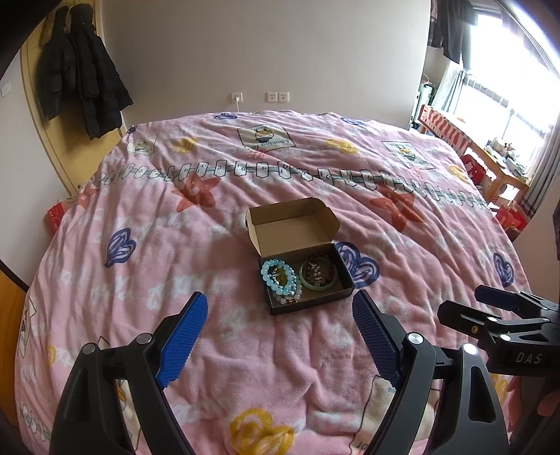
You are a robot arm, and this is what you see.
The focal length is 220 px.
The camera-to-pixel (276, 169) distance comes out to 58.1 centimetres.
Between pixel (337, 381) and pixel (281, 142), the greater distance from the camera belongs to pixel (281, 142).
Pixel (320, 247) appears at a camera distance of 41.2 centimetres.
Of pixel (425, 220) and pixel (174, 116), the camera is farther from pixel (174, 116).
